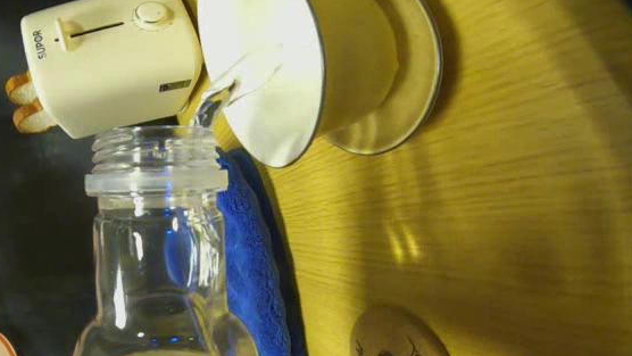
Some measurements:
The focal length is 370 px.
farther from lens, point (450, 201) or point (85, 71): point (85, 71)
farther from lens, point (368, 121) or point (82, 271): point (82, 271)
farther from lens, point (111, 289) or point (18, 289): point (18, 289)
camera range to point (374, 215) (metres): 0.19
